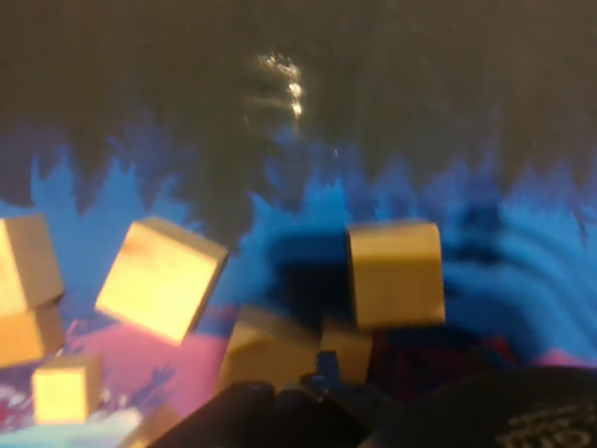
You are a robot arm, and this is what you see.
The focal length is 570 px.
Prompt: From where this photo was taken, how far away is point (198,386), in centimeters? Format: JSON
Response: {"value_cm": 36.5}

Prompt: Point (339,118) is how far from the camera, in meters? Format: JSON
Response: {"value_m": 0.351}

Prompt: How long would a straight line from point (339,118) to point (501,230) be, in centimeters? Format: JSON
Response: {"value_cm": 12.3}

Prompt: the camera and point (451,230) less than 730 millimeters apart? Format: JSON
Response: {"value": true}

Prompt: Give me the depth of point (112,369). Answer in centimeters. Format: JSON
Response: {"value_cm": 36.3}

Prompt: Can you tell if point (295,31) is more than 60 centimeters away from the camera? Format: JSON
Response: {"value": false}

